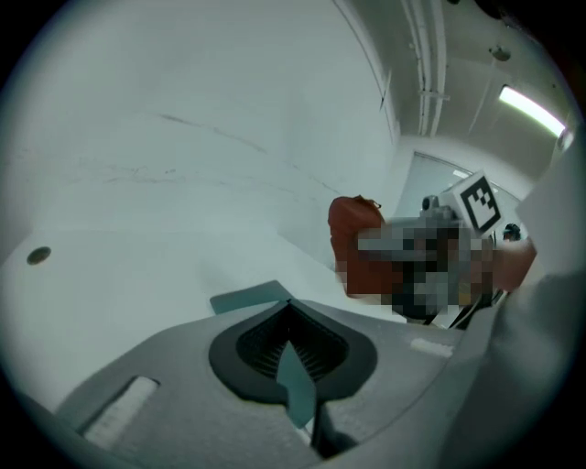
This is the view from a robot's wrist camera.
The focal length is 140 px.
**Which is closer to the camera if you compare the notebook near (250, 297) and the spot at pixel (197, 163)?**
The notebook near (250, 297), by the look of it.

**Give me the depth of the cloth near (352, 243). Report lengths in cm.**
I'd say 17.4 centimetres.

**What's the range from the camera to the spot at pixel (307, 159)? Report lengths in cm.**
Somewhere near 60.1 centimetres.

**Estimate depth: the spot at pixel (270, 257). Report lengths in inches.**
Maybe 16.6 inches.

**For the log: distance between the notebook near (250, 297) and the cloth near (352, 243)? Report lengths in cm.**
Just about 20.1 centimetres.

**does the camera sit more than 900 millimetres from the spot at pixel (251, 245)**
no

